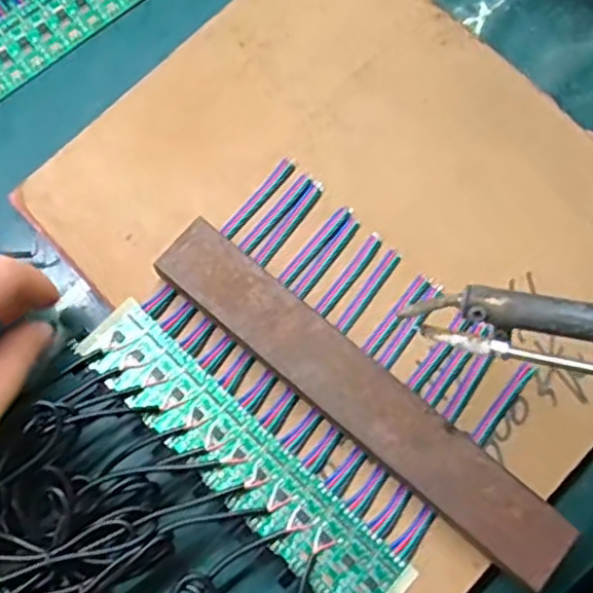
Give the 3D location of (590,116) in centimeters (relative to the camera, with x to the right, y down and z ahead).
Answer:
(14.7, -9.0, 37.5)

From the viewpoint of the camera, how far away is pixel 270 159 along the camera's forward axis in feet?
1.133

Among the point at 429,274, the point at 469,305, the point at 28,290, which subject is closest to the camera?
the point at 469,305

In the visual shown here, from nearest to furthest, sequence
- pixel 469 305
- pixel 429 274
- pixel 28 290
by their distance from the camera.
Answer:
1. pixel 469 305
2. pixel 28 290
3. pixel 429 274

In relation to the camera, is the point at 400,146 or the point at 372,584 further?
the point at 400,146

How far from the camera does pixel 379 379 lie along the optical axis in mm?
303

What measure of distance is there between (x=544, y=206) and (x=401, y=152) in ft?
0.230

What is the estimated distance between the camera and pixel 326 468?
0.311 meters

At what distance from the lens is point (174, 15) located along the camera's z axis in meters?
0.384

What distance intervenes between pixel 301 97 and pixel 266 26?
4.3 cm

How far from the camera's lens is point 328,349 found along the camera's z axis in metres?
0.305

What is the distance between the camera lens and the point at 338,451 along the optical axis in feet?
1.025

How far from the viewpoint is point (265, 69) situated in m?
0.356

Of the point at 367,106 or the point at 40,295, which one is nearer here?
the point at 40,295

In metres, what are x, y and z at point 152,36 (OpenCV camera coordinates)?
(-0.075, -0.136, 0.381)

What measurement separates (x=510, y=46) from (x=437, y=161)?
92 mm

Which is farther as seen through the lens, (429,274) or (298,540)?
(429,274)

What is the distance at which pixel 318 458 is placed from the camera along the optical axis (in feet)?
1.020

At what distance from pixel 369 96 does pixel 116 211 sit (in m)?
0.131

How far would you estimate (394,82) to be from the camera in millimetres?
355

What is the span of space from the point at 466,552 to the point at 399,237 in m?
0.134

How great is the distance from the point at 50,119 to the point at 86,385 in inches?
5.62

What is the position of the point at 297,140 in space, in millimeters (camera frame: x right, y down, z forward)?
(0, -73, 346)
